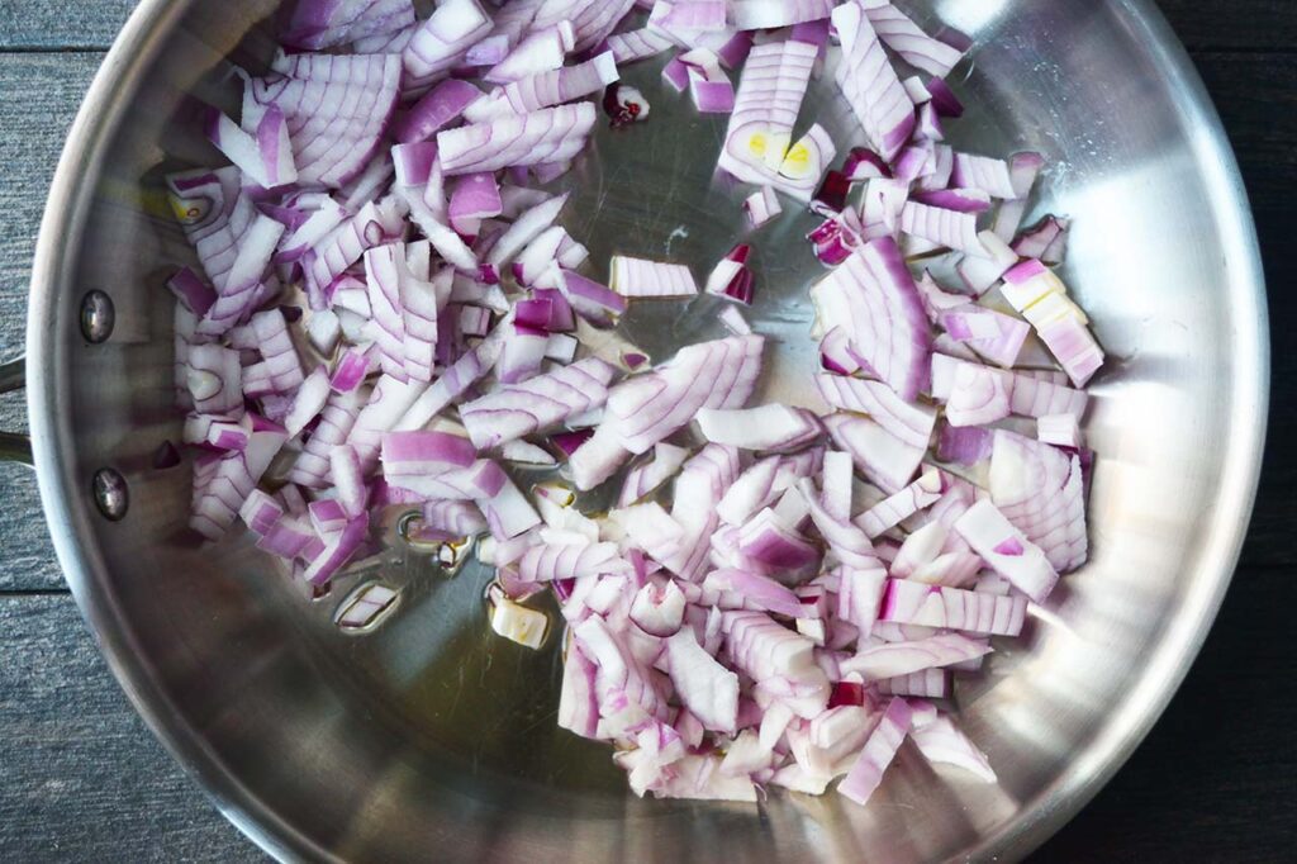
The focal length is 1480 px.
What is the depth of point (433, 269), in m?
0.326
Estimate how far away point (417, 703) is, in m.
0.330
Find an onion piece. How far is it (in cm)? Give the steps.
Location: (879, 314)
Edges: (851, 256), (917, 394)
Apparent size = √((917 - 851)² + (394 - 256)²) = 153 px
True size ≈ 3.4 cm
Distance from the camera = focal length · true size / apparent size = 1480 · 3.4 / 153 = 32.9 cm
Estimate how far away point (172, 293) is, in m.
0.317
